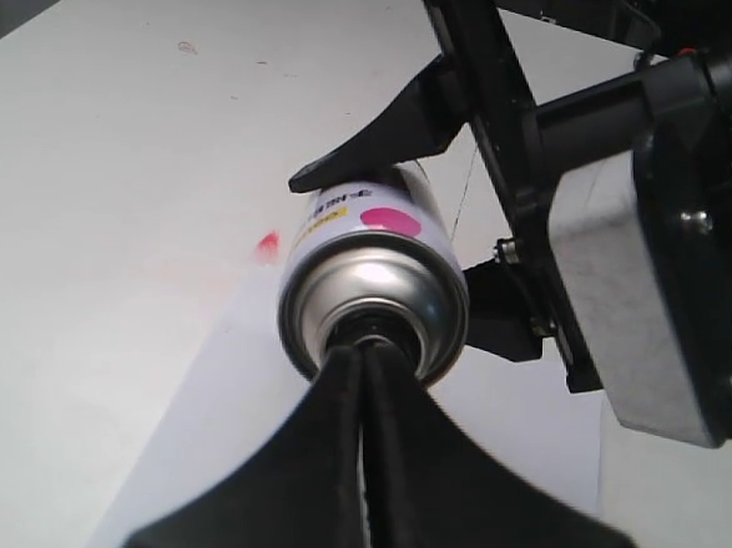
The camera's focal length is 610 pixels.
Do you think the spray can located at (x=379, y=273) or the point at (x=96, y=184) is closer to the camera?
=> The spray can located at (x=379, y=273).
Could you check which is nearer to the camera, the point at (x=66, y=152) or the point at (x=29, y=270)?
=> The point at (x=29, y=270).
What depth does the camera see the point at (x=277, y=518) at?
=> 6.1 centimeters.
Find which of the point at (x=534, y=125) and the point at (x=212, y=238) lies farther from the camera.
=> The point at (x=212, y=238).
Looking at this photo, what's the depth of the point at (x=703, y=229)?
=> 14.1 centimeters.
Could you tell me how far apart the point at (x=96, y=184) and the spray can located at (x=379, y=273) really are?
=> 34.0 centimeters.
